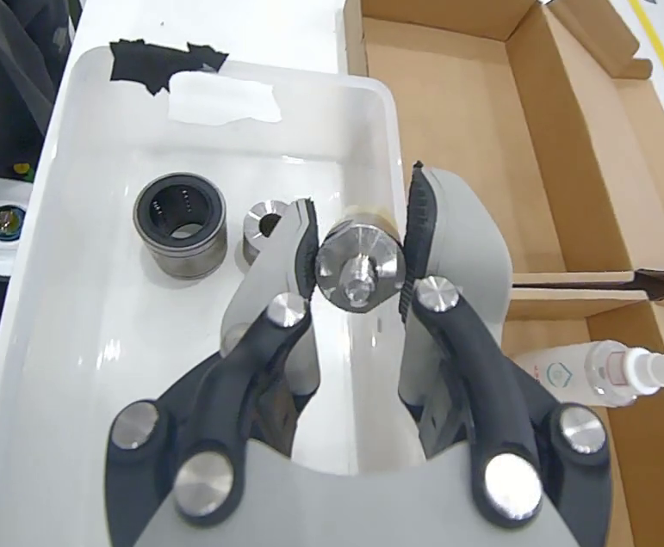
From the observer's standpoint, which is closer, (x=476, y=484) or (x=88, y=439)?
(x=476, y=484)

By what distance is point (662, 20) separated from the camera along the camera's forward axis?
66.64 inches

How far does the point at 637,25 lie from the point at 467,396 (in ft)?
7.889

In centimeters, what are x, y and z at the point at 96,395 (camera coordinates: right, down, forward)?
(-14.9, 7.6, 28.6)

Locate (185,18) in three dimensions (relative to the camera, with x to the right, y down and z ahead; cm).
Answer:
(-14.5, -24.3, 37.1)

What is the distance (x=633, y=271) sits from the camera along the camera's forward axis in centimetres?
31.0

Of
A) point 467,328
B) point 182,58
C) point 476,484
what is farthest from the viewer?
point 182,58

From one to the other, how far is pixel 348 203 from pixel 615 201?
0.238m

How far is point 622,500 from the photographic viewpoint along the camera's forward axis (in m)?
0.327

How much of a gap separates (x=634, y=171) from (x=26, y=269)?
0.531 m

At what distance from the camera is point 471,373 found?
0.076 metres

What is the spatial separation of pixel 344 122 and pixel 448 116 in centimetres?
14.6

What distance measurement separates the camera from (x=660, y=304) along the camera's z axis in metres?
0.307

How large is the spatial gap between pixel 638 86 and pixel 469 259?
0.621 m

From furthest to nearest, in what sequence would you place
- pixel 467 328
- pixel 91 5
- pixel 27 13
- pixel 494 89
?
pixel 27 13
pixel 494 89
pixel 91 5
pixel 467 328

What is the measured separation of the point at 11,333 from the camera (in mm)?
197

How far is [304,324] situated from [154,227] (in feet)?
0.617

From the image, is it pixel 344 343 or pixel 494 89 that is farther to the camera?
pixel 494 89

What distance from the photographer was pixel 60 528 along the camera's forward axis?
263mm

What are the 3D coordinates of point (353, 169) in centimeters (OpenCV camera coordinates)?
(1.5, -8.7, 34.1)

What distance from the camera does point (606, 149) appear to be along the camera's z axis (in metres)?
0.361

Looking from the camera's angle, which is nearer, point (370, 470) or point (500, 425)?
point (500, 425)

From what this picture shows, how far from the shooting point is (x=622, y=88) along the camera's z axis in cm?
49.5
